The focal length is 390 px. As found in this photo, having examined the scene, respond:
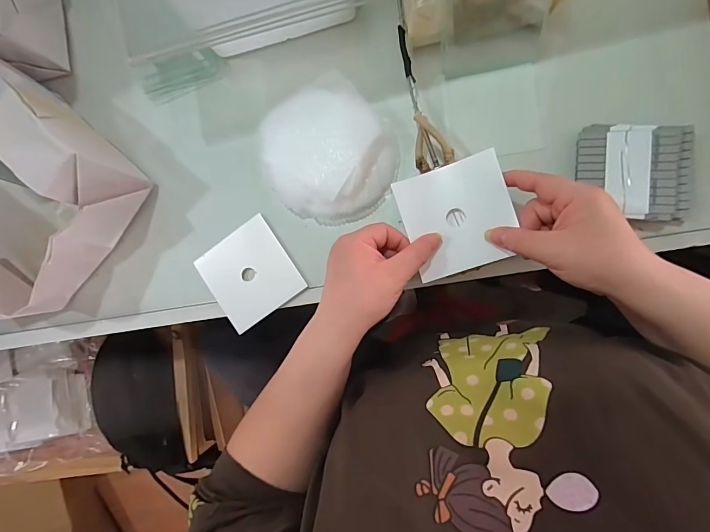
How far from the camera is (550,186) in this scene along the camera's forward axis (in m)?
0.31

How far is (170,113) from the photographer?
0.46 metres

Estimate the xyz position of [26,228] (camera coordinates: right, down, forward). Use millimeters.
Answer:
(-400, -46, 473)

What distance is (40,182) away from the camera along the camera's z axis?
0.37m

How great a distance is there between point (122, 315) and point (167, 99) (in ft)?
0.85

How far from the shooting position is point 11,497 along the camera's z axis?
3.074ft

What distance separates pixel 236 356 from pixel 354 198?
11.03 inches

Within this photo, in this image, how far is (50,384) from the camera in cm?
67.5

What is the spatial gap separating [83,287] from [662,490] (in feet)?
1.82

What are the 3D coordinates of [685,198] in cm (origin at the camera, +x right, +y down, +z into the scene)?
(29.8, -6.1, 35.1)

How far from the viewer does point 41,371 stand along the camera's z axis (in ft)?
2.24

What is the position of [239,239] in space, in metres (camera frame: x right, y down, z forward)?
(-0.130, -0.030, 0.436)

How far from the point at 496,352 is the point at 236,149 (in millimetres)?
352

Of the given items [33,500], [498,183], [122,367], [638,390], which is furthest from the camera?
[33,500]

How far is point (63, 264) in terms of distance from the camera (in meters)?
0.41

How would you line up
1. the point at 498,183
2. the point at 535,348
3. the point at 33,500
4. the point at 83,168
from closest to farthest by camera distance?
1. the point at 535,348
2. the point at 498,183
3. the point at 83,168
4. the point at 33,500

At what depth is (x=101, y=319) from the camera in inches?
18.39

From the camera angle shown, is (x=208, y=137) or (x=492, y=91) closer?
(x=492, y=91)

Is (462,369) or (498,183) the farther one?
(498,183)

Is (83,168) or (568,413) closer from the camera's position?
(568,413)

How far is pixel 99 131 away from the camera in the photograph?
1.527 feet

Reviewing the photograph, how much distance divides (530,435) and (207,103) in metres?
0.46

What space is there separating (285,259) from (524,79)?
309 millimetres
